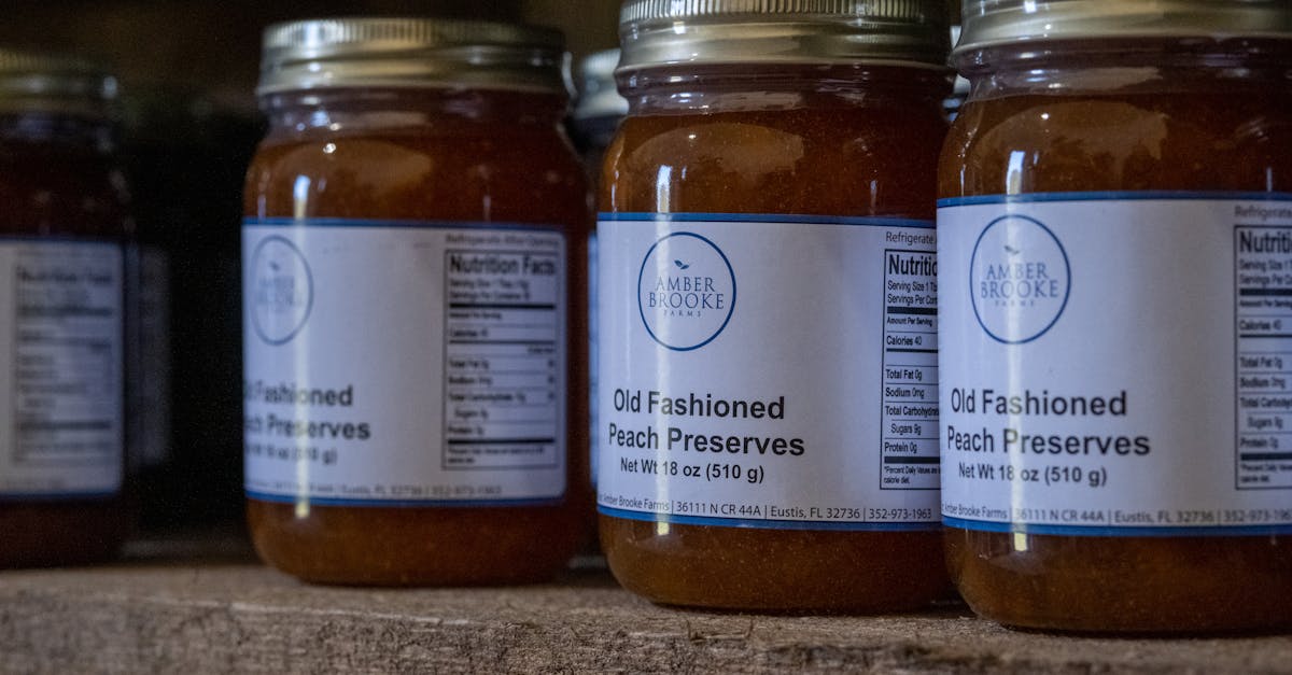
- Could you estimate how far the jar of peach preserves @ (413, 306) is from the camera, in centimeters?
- I'd estimate 63.1cm.
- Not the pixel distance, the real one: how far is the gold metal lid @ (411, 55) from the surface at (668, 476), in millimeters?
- Somewhere around 132mm.
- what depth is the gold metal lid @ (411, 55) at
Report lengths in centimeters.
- Its depth is about 64.4cm.
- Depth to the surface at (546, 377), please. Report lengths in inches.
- 25.3in.
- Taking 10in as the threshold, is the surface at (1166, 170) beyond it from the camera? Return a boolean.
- True
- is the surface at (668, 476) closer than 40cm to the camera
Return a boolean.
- False
